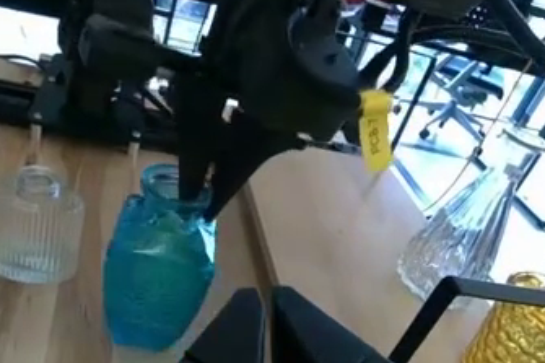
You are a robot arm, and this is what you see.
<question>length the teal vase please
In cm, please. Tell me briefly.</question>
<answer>Somewhere around 12.7 centimetres.</answer>
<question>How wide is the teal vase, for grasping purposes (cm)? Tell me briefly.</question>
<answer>6.7 centimetres wide.</answer>
